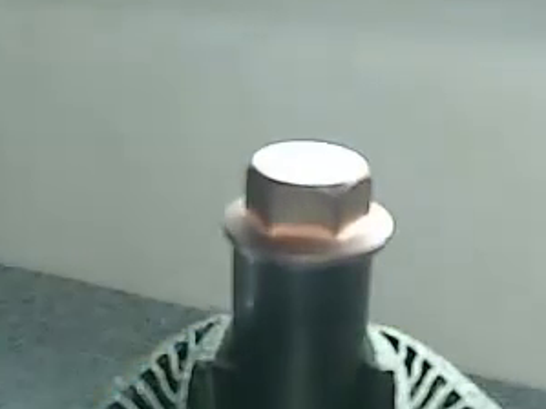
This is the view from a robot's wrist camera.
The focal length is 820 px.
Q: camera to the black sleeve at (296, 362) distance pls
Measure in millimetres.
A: Around 109 mm
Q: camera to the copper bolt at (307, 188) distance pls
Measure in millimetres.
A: Around 102 mm
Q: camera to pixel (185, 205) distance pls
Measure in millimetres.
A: Around 640 mm
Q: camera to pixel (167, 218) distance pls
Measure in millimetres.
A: Around 651 mm
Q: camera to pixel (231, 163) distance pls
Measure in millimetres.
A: Around 611 mm
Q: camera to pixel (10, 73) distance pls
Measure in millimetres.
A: Around 687 mm
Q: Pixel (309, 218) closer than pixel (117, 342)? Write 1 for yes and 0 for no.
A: 1
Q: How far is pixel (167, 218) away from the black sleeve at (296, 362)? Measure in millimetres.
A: Around 548 mm
